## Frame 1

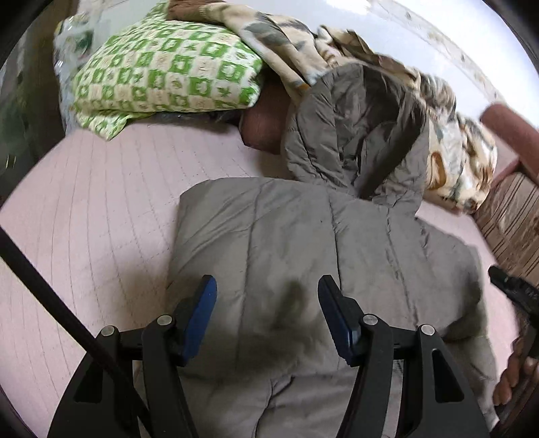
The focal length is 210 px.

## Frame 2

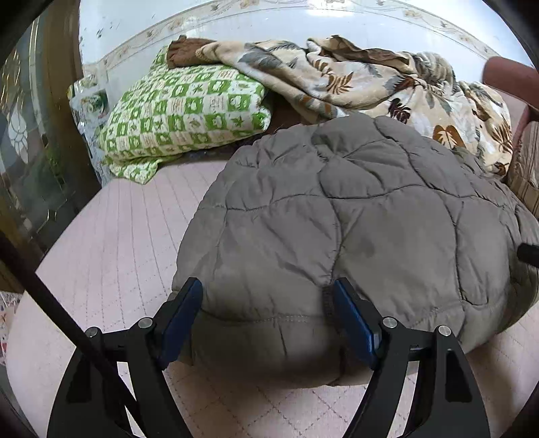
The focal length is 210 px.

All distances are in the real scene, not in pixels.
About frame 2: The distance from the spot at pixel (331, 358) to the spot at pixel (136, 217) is 0.402 metres.
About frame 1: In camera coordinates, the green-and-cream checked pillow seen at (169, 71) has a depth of 0.268 metres.
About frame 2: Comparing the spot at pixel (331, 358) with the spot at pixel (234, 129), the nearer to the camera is the spot at pixel (331, 358).
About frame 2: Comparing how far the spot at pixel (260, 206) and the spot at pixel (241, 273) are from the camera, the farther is the spot at pixel (260, 206).
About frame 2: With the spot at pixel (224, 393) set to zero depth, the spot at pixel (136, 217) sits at 0.216 metres.
